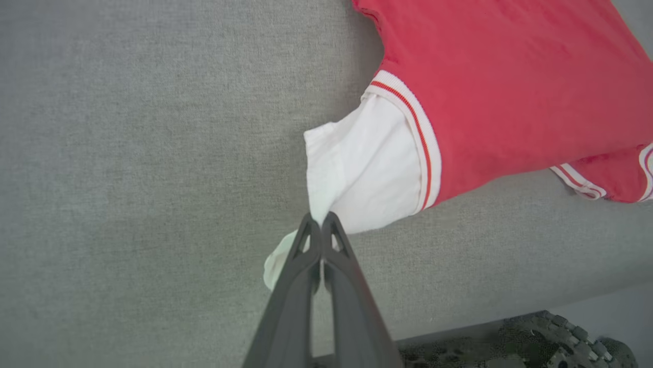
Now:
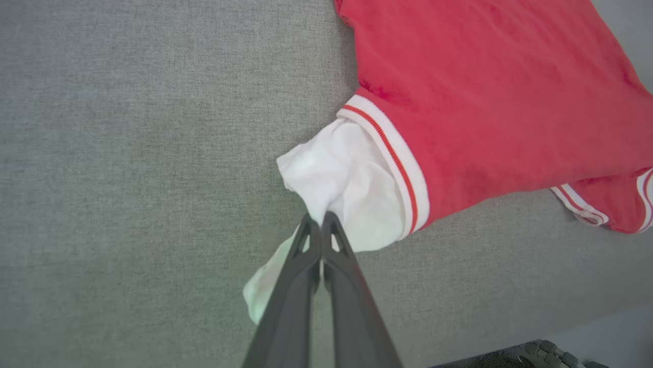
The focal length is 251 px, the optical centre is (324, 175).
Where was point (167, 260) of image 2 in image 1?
[230, 243]
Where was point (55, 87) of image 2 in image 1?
[131, 109]
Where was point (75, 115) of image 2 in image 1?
[150, 132]
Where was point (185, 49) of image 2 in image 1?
[231, 71]
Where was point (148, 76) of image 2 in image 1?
[204, 97]
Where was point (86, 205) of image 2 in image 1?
[166, 202]
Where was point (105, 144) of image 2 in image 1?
[176, 154]
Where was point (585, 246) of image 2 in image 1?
[585, 227]
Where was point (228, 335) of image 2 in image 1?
hidden
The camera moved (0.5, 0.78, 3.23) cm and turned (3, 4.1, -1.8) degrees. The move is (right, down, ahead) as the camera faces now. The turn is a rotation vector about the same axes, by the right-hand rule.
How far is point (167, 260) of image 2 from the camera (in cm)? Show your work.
Same point in image 1: (230, 243)
Lens distortion: small
With the camera's turn undone = (230, 243) rotated by (-3, -4.1, 1.8) degrees = (205, 256)
Shift in x = 205 - 167 = 38 px
Pixels from centre = 205 - 324 = -119 px
Depth = (focal length · move right - pixels from centre · move ahead) / shift = (251 · 0.5 - (-119) · 3.23) / 38 = (125.5 - (-384.37)) / 38 = 509.87 / 38 = 13.4 cm
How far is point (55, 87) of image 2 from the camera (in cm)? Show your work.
Same point in image 1: (131, 109)
Lens distortion: too large to triangulate
Depth by eye ≈ 13.3 cm
